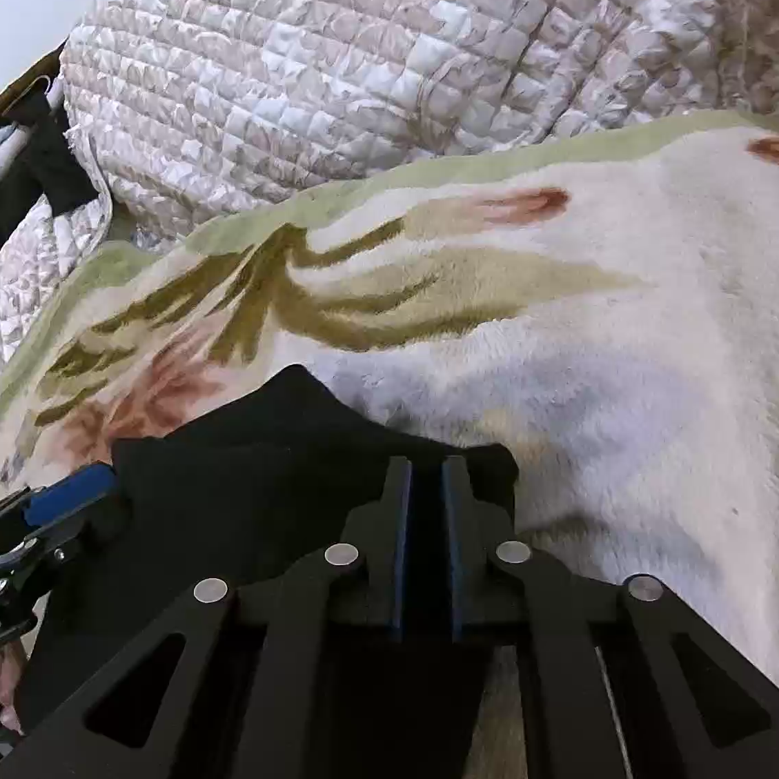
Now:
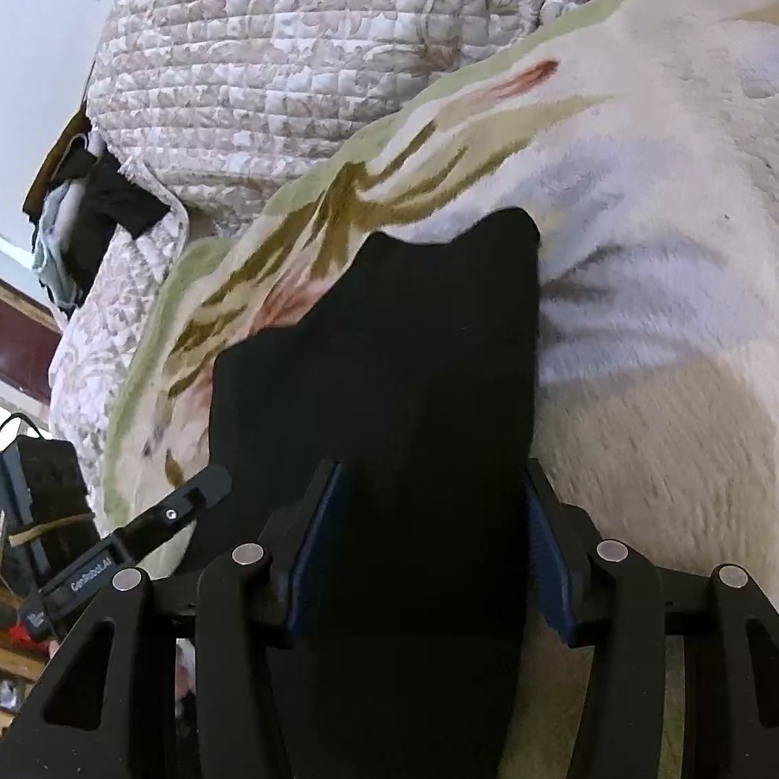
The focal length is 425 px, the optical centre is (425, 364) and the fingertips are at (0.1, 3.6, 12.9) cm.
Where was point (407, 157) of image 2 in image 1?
[358, 252]
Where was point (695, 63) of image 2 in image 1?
[746, 277]
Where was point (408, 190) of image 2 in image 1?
[347, 298]
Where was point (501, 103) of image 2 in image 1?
[492, 231]
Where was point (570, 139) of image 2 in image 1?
[574, 330]
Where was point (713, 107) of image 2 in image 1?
[755, 348]
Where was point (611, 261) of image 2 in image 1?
[591, 542]
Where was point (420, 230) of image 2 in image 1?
[348, 368]
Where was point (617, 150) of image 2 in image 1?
[630, 371]
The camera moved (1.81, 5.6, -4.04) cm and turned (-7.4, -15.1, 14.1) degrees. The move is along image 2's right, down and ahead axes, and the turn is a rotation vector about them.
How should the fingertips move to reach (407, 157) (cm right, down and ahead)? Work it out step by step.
Same point in image 1: (358, 252)
Lens distortion: too large to triangulate
Estimated depth: about 29.3 cm
Right of the camera: about -1.3 cm
Down from the camera: about -15.6 cm
Offset = (right, down, depth) - fingertips = (-1.3, -15.6, 29.3) - (0.1, 3.6, 12.9) = (-1.4, -19.2, 16.4) cm
Between the fingers? no
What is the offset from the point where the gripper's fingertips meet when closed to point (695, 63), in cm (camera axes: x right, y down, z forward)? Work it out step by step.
Same point in image 1: (746, 277)
Lens distortion: too large to triangulate
Estimated depth: about 13.0 cm
Right of the camera: about 12.6 cm
Down from the camera: about -14.0 cm
Offset = (right, down, depth) - fingertips = (12.6, -14.0, 13.0) - (0.1, 3.6, 12.9) = (12.5, -17.6, 0.1) cm
Between the fingers? no
